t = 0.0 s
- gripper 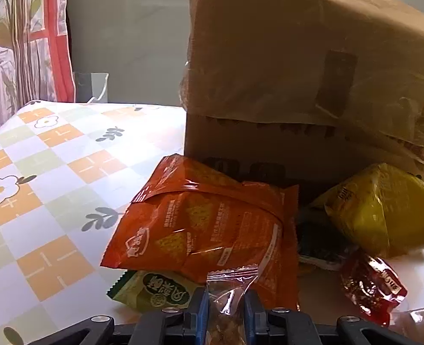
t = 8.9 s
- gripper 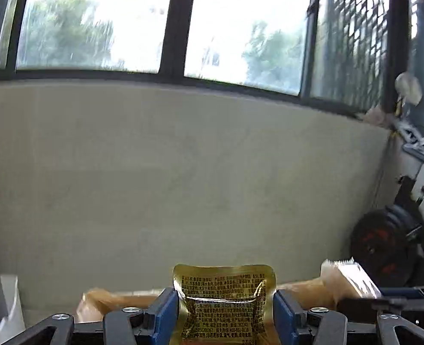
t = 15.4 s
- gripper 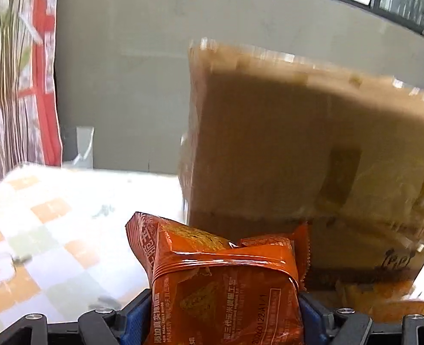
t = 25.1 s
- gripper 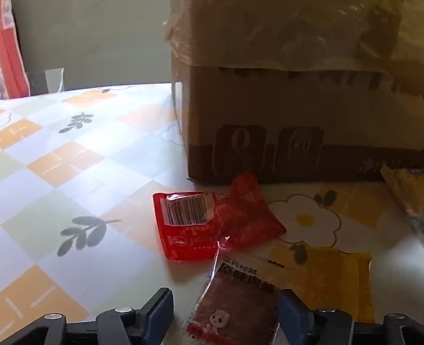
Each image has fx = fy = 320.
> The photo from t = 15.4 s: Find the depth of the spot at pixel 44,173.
49.8cm.
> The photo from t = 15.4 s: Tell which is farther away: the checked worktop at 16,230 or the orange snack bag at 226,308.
The checked worktop.
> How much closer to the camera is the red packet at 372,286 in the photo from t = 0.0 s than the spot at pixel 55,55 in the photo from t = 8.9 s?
100.2cm.
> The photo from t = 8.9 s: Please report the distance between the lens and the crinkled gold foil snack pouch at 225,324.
13.1cm.
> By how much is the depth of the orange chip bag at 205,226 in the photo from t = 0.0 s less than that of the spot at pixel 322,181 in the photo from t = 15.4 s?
3.8cm.
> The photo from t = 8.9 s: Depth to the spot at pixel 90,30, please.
127.1cm.
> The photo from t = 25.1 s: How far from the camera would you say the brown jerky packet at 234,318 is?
14.8cm.
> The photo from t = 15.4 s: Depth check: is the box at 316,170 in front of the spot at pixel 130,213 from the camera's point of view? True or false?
True.
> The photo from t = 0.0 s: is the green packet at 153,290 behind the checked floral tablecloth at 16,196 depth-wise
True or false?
False.
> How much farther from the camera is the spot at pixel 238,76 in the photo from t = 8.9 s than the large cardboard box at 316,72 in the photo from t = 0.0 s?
132.1cm.
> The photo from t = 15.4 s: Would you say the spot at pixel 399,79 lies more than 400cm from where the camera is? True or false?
False.
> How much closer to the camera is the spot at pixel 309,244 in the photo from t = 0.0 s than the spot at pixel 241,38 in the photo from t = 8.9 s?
127.0cm.
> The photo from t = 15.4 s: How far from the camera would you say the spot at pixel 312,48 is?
143.7cm.
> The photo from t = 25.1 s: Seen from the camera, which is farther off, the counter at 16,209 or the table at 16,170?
The table.
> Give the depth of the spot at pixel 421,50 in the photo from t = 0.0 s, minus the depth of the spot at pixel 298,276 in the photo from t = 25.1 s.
4.4cm.
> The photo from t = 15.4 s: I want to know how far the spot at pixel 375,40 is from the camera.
145.1cm.
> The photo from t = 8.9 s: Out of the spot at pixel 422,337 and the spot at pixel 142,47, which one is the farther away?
The spot at pixel 142,47.
